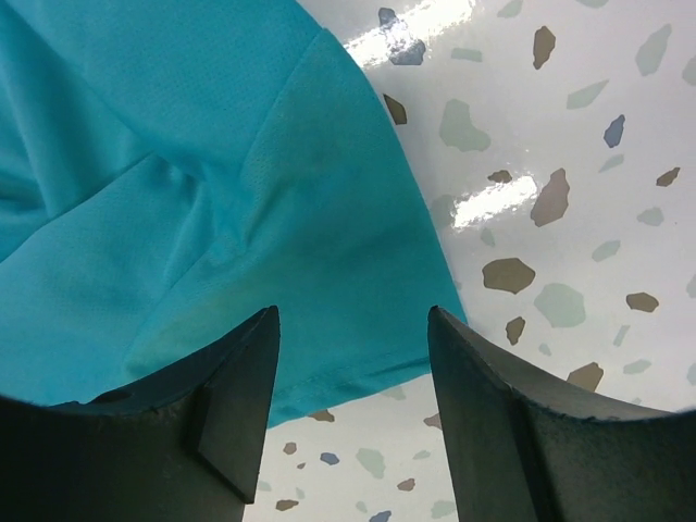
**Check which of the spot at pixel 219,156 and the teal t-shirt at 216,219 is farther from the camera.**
the teal t-shirt at 216,219

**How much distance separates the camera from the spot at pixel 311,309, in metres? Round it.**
roughly 0.18 metres

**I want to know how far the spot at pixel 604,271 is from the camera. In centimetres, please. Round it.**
roughly 17 centimetres

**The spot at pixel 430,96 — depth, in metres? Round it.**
roughly 0.15 metres

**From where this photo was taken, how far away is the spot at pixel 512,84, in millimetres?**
roughly 151 millimetres

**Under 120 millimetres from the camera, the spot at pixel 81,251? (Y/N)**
N

